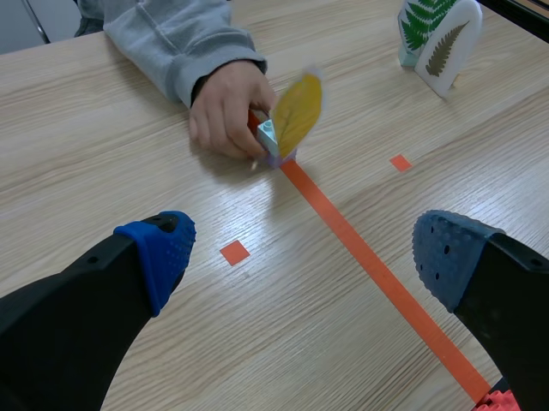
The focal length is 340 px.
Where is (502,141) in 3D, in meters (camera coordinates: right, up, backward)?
(0.273, 0.086, -0.406)

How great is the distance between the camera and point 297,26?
501 mm

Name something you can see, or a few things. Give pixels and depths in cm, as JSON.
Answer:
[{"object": "brownish leaf", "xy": [446, 47], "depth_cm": 41.3}, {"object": "green fern card", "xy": [425, 19], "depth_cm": 42.7}]

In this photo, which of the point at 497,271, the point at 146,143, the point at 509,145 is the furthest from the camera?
the point at 509,145

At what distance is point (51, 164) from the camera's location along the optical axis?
34.1 cm

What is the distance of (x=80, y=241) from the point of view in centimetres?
30.0

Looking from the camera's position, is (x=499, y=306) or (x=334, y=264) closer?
(x=499, y=306)

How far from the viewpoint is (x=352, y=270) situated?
1.004ft

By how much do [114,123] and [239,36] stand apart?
169 mm

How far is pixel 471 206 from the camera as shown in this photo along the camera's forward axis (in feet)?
1.155

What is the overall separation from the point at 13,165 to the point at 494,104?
1.875 ft

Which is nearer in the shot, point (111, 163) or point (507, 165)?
point (111, 163)

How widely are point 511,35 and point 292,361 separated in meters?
0.603

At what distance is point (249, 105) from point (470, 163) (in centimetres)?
25.9

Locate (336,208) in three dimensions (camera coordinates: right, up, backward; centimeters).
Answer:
(5.9, 0.4, -33.9)

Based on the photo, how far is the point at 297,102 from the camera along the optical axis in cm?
29.6

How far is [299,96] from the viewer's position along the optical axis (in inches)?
11.51

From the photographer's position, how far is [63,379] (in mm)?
69
